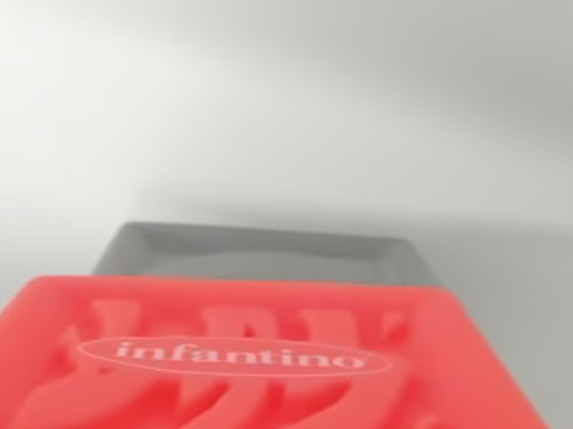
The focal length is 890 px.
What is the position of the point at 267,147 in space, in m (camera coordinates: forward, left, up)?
(0.164, 0.003, 0.012)

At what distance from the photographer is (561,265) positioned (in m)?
0.17

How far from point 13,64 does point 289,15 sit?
1.94 inches

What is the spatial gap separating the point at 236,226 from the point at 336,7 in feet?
0.14

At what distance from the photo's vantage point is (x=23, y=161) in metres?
0.16

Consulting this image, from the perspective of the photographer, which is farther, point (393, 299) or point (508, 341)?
point (508, 341)

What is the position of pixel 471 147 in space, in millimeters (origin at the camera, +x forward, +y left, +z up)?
(165, -33, 12)

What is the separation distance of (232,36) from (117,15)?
0.02m

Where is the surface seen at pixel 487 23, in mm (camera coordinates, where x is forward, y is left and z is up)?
(161, -35, 33)

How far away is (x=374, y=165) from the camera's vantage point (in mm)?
165

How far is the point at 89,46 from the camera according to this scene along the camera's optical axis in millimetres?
159

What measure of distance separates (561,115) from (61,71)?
0.292ft

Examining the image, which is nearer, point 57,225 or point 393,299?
point 393,299

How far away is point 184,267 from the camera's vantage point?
0.15m

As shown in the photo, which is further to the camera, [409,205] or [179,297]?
[409,205]

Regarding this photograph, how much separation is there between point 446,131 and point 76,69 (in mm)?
67

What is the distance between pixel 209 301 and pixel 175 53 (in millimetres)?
70

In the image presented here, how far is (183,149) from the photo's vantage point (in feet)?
0.54

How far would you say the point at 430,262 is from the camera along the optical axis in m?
0.17

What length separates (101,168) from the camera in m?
0.16

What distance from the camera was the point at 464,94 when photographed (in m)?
0.16
